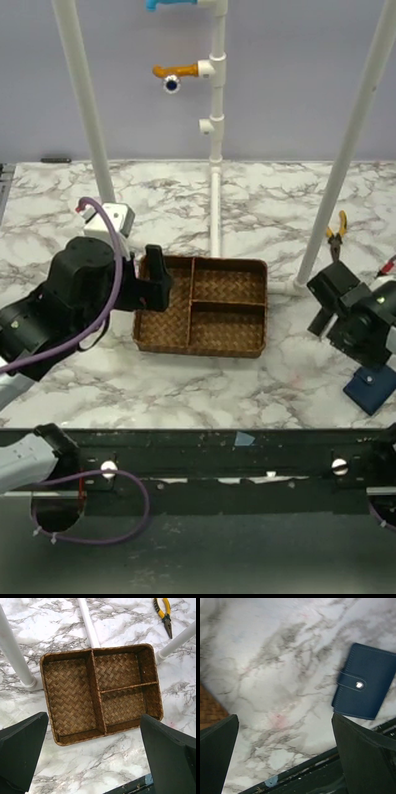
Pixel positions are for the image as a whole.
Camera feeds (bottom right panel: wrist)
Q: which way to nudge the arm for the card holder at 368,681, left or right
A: right
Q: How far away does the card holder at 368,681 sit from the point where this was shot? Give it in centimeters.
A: 23.0
